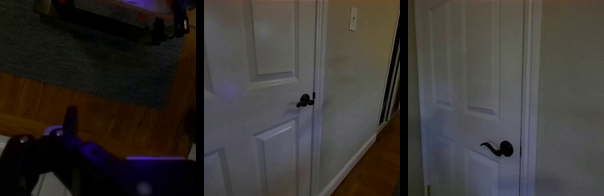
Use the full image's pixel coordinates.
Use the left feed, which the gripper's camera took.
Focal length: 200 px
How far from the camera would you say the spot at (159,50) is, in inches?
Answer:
47.6 inches
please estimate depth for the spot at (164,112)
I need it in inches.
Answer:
51.1 inches
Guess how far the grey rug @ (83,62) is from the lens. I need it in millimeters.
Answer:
1186 millimeters
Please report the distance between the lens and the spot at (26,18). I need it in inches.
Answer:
43.8 inches
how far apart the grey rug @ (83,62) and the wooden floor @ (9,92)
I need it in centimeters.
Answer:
47.7 centimeters
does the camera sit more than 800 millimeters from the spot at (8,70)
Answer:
yes
